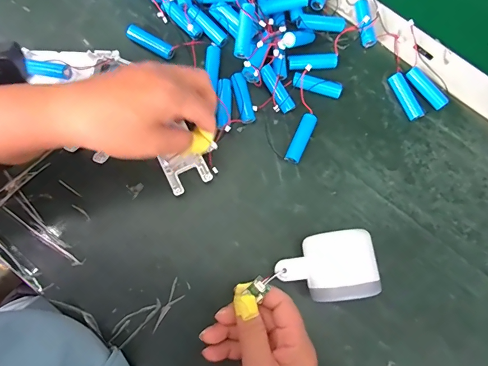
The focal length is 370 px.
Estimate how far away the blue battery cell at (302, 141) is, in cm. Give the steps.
Edges: (312, 114), (290, 161)
True size ≈ 5.2 cm
Size in the image = sqrt((312 - 290)^2 + (161 - 114)^2) = 52 px
Depth = focal length * true size / size in the image = 370 * 5.2 / 52 = 37.0 cm
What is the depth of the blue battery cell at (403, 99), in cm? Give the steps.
Edges: (392, 74), (417, 118)
True size ≈ 5.2 cm
Size in the image = sqrt((417 - 392)^2 + (118 - 74)^2) = 51 px
Depth = focal length * true size / size in the image = 370 * 5.2 / 51 = 37.7 cm
